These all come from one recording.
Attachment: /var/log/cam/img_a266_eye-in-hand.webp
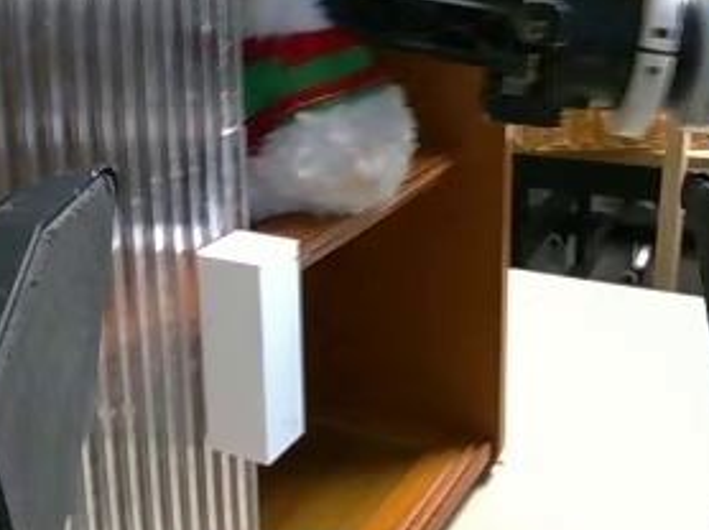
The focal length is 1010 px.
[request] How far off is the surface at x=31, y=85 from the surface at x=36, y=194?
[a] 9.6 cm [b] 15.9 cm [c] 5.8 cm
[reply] b
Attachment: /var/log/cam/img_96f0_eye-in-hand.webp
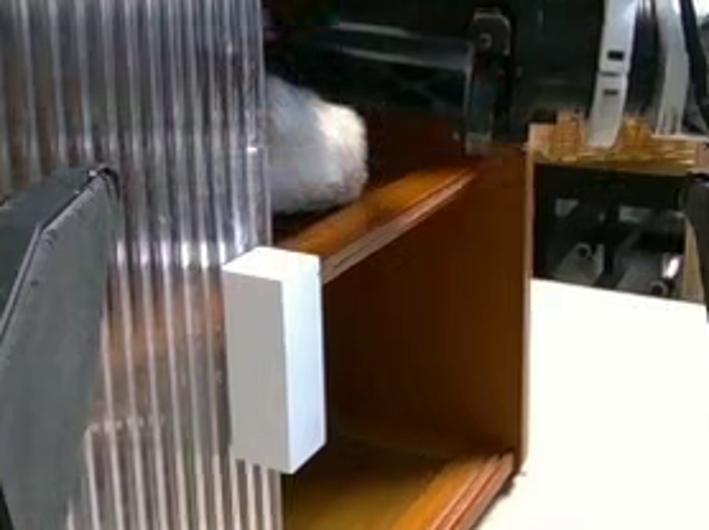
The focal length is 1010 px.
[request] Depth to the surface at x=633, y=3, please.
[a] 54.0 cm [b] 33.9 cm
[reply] b
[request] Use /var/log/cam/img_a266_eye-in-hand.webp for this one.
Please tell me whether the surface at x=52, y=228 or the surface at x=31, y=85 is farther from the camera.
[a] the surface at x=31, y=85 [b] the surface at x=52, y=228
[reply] a
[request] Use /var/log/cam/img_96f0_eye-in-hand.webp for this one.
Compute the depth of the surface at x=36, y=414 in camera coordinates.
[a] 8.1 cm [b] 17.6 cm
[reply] a
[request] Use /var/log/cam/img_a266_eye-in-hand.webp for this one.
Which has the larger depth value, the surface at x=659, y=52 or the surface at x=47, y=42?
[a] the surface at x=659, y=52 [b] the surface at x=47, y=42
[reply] a
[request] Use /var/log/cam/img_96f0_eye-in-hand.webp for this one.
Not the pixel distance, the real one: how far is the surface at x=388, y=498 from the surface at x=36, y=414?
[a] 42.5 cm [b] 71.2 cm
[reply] a
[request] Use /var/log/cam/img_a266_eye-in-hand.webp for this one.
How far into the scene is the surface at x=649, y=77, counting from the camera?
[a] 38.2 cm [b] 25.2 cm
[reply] a
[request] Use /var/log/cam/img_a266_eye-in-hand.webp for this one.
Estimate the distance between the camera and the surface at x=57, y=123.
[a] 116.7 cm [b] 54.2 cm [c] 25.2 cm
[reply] c
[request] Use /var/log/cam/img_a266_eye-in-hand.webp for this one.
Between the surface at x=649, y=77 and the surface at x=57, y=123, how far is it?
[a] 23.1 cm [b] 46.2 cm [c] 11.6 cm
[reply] a
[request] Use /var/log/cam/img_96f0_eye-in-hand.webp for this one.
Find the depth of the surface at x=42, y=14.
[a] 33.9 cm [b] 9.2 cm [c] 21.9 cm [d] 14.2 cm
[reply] c
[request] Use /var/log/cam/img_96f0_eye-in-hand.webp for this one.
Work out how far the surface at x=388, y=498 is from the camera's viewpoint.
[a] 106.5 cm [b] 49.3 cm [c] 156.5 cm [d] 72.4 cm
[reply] b
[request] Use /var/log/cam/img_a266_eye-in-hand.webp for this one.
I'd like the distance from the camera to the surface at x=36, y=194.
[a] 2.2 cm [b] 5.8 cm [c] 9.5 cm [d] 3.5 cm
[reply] c
